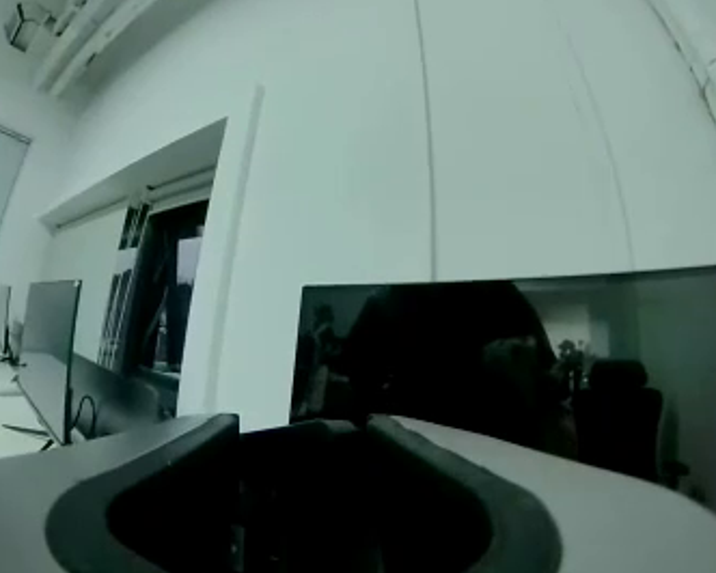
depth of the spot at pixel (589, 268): 45.5 cm
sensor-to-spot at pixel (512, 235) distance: 51.1 cm
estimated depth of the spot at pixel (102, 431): 67.5 cm
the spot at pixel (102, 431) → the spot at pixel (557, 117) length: 124.8 cm
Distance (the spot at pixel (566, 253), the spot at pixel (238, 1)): 157.2 cm
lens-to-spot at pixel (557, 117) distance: 50.8 cm
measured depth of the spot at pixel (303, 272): 65.1 cm
